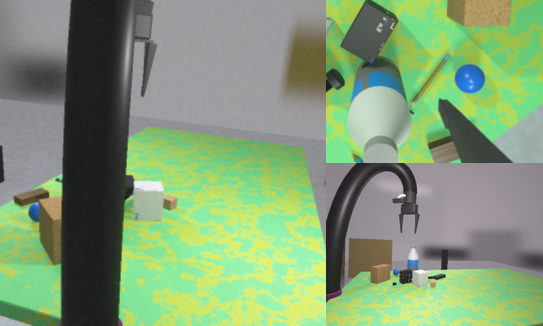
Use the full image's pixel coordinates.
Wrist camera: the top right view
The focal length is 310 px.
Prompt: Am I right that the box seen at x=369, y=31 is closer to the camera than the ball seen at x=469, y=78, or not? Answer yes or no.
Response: Yes

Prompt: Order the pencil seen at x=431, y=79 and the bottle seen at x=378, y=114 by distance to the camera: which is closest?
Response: bottle

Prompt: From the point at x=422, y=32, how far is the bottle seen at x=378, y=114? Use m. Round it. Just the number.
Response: 0.19

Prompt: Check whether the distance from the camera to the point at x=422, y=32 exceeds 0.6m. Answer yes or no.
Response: No

